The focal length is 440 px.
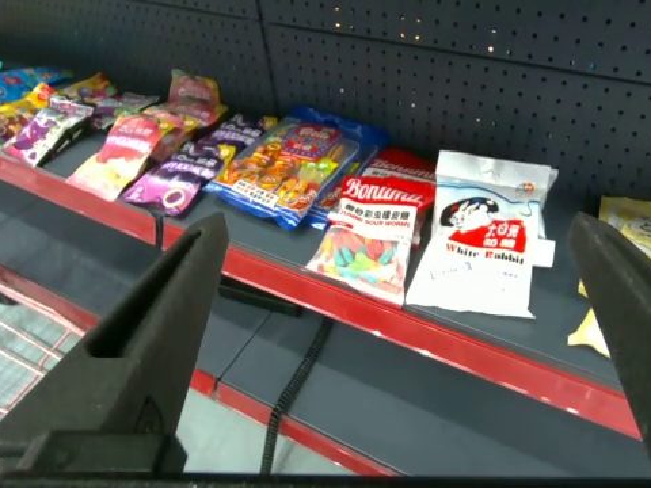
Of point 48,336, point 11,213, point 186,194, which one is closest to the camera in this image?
point 186,194

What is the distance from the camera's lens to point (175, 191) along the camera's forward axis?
659mm

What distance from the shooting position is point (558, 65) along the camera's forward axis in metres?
0.52

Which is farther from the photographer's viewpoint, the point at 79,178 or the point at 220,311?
the point at 220,311

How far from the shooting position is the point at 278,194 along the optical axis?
1.999 feet

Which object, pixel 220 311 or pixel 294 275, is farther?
pixel 220 311

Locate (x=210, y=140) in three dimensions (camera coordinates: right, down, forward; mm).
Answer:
(-187, -172, 755)

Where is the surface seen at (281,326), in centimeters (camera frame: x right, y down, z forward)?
(-9.4, 18.2, 99.8)

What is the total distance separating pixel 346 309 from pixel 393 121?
33.4 cm

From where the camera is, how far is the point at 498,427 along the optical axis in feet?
2.61

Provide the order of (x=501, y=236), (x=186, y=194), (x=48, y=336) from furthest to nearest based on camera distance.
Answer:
(x=48, y=336) > (x=186, y=194) > (x=501, y=236)

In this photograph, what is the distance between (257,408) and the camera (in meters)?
0.89

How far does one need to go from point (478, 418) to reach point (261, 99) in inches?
27.96

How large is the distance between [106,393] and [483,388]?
0.88m

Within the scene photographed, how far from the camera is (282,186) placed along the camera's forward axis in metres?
0.62

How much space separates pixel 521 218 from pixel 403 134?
27.0 cm

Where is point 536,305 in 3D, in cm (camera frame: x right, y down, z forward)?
(23.7, 6.9, 48.1)

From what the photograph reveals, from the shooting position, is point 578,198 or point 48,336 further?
point 48,336

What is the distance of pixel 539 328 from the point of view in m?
0.46

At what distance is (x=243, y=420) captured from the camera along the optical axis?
36.66 inches

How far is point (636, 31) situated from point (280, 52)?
0.50 metres

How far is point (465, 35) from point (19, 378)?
117.5 centimetres

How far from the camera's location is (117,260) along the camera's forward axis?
1.17 m
